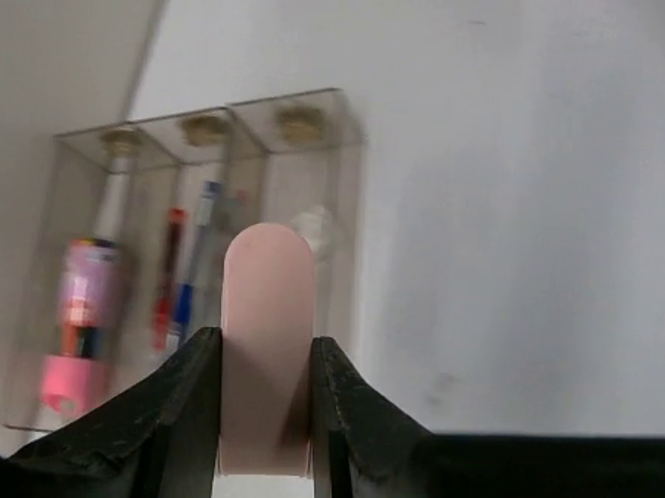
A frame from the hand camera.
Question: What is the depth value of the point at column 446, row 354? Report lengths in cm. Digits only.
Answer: 36

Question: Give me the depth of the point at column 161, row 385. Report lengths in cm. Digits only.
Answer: 10

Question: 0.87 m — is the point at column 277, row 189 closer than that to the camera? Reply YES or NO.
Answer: YES

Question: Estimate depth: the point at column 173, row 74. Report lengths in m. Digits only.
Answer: 0.52

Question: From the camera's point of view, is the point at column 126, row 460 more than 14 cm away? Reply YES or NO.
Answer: NO

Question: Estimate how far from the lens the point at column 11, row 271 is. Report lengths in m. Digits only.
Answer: 0.42

